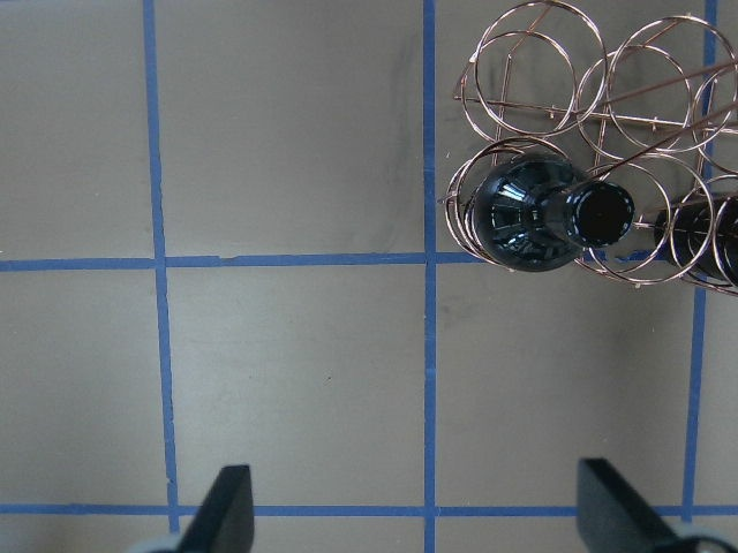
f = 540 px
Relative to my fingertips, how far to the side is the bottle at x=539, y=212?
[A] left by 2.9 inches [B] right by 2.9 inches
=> [B] right by 2.9 inches
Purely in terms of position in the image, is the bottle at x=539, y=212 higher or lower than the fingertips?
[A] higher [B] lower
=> [A] higher
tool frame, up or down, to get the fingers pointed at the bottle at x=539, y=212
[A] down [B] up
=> [B] up
